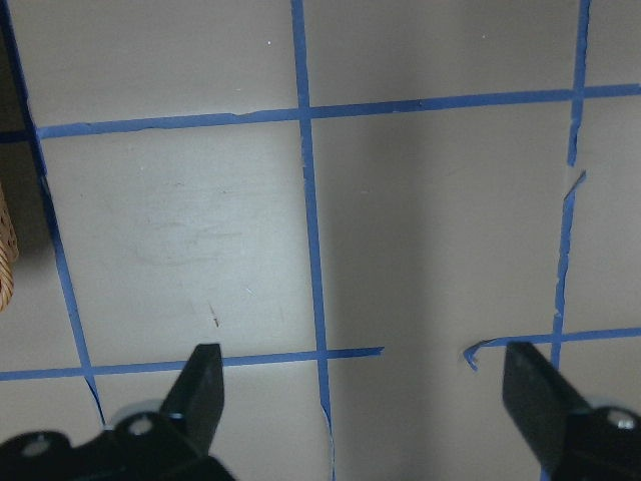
Report the depth value at the point at (412,380). [m] Answer: 0.492
Report the depth value at the point at (310,335). [m] Answer: 0.475
Report the depth value at the point at (328,417). [m] Answer: 0.504
Report the depth value at the point at (190,381). [m] Answer: 0.119
Report the depth value at the point at (33,28). [m] Answer: 0.387
Report the depth value at the point at (487,60). [m] Answer: 0.401
